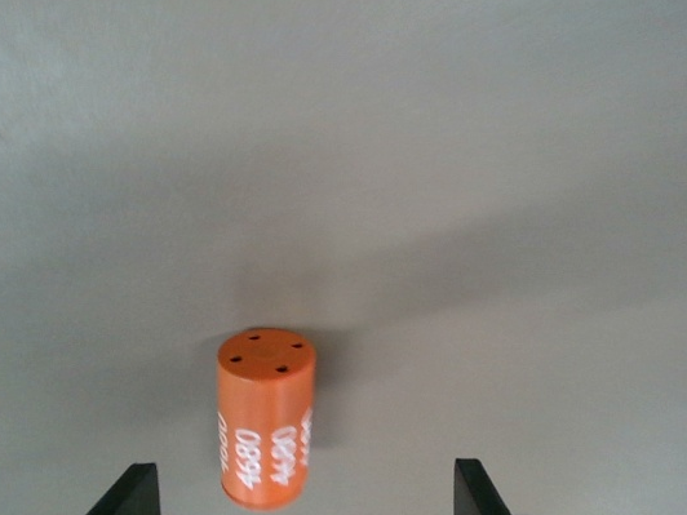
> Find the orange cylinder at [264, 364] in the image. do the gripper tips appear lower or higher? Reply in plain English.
In the image, the gripper tips appear lower than the orange cylinder at [264, 364].
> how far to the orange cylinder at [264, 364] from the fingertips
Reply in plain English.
The gap is 2.8 inches.
